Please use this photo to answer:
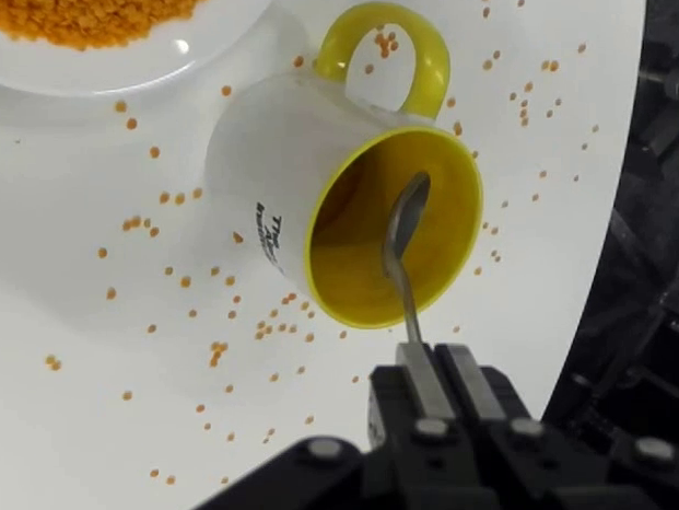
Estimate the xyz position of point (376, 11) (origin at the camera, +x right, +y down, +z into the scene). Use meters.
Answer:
(0.014, -0.096, 0.307)

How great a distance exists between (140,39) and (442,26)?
0.517 ft

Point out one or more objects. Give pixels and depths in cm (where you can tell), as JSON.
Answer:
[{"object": "plate", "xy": [80, 74], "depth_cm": 27.7}, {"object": "mug", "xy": [293, 155], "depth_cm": 28.2}, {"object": "spoon", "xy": [409, 217]}]

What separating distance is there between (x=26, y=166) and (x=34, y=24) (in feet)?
0.183

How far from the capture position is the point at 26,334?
320 millimetres

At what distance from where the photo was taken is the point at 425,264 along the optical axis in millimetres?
317

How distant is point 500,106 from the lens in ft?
1.382

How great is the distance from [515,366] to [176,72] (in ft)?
1.096

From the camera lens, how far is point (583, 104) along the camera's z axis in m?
0.456

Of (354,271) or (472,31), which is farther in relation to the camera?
(472,31)

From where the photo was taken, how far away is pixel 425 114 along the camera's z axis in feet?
0.921

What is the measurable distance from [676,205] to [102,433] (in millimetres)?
1574

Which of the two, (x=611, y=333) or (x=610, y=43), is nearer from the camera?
(x=610, y=43)

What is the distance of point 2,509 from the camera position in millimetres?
346

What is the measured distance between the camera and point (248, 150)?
30.7 centimetres

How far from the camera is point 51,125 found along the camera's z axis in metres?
0.293

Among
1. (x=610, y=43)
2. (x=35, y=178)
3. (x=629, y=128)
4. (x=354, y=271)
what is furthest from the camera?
(x=629, y=128)

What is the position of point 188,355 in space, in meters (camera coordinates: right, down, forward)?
(-0.076, 0.051, 0.371)
